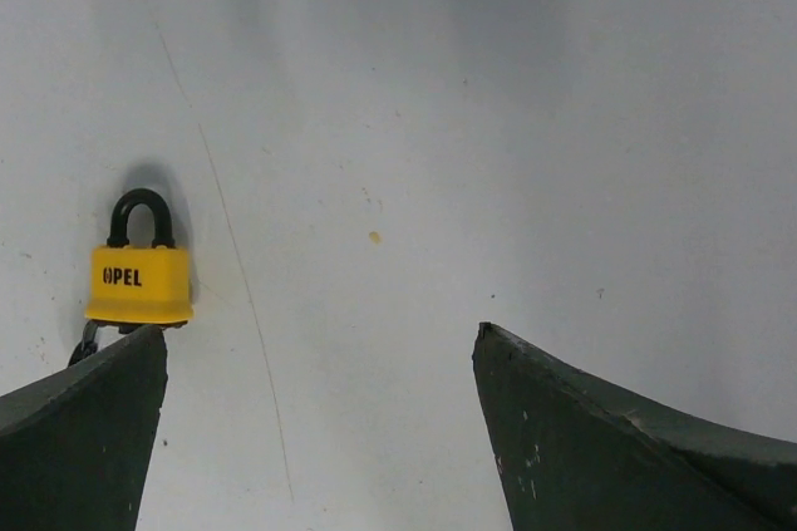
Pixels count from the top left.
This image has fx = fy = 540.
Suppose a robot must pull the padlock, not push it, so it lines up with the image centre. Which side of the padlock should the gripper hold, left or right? right
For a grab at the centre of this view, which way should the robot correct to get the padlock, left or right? left
